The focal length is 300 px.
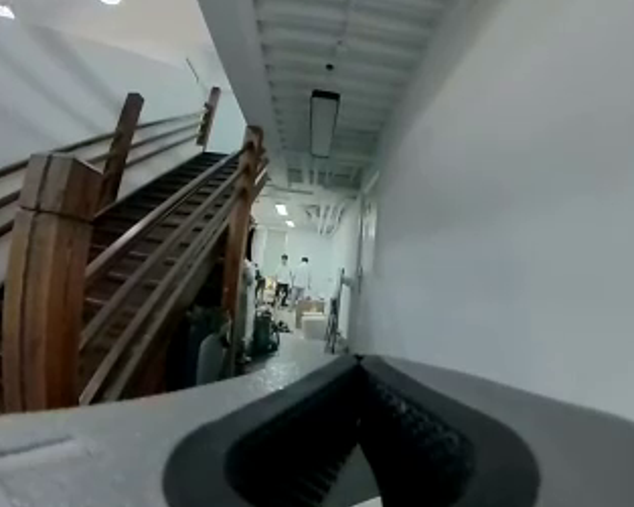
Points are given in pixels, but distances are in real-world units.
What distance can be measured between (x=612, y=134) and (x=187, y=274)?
7.253 ft

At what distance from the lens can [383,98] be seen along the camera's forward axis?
7.979 ft

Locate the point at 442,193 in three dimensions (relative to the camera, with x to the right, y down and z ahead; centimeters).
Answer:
(58.9, -27.3, 134.9)

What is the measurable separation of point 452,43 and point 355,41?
0.778 meters

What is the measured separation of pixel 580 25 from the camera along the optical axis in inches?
17.30

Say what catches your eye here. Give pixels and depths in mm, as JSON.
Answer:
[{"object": "wooden staircase", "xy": [73, 272], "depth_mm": 887}]

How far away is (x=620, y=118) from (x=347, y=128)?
2.990m

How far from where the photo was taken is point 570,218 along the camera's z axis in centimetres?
55.5

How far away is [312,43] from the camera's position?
6.085 feet

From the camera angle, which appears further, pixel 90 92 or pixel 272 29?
pixel 90 92

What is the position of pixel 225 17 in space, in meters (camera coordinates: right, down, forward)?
(-0.570, -1.338, 1.456)

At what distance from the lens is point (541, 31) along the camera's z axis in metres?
0.582

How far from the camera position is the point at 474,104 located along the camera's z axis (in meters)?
1.024

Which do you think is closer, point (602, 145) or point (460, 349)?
point (602, 145)

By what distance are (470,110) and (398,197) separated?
46.56 inches

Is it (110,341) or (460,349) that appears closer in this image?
(460,349)

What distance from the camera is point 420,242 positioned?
164.4 cm

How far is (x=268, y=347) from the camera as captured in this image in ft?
13.011
